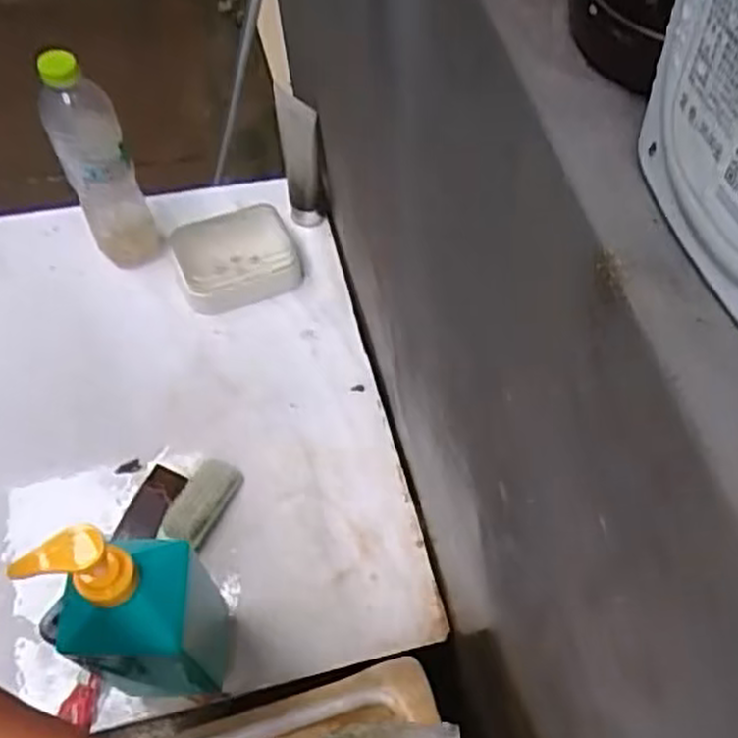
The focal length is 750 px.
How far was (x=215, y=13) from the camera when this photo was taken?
176.4 centimetres

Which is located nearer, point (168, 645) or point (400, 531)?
point (168, 645)

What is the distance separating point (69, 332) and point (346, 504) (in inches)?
14.96

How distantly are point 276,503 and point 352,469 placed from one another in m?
0.083

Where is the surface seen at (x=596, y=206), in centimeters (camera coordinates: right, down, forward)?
(6.1, -4.3, 20.4)

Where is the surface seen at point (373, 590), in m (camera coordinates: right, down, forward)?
(0.005, 0.209, 0.690)

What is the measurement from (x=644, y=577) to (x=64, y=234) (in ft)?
2.811

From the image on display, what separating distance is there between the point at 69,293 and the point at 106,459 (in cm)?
22.9

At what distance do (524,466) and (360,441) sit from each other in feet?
1.586

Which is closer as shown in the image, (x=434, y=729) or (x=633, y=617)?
(x=633, y=617)

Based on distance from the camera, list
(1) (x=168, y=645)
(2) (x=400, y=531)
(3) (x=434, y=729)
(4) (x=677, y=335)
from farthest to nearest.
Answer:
(2) (x=400, y=531) → (1) (x=168, y=645) → (3) (x=434, y=729) → (4) (x=677, y=335)

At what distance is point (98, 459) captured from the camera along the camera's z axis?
77.5cm

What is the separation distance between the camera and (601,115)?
0.218 metres

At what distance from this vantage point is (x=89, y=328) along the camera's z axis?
2.907 ft

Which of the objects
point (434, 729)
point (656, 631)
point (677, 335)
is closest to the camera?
point (677, 335)

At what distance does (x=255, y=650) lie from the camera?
65.7 centimetres

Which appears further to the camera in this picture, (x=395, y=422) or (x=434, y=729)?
(x=395, y=422)

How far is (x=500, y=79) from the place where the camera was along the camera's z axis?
9.85 inches

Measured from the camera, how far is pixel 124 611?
0.495 metres

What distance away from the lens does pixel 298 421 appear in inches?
31.37

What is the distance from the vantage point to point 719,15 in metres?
0.149

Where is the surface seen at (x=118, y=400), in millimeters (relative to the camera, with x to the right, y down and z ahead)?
(-259, 38, 826)

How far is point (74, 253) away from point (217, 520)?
1.217 ft
